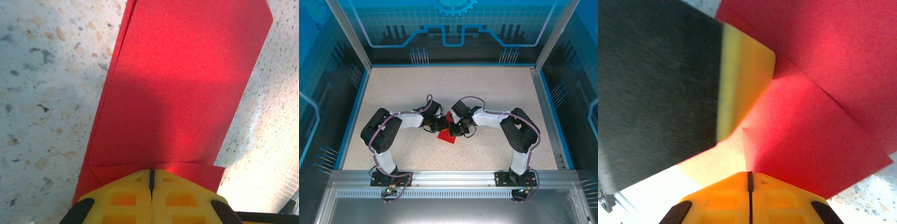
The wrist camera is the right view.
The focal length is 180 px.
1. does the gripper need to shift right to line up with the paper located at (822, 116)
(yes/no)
Yes
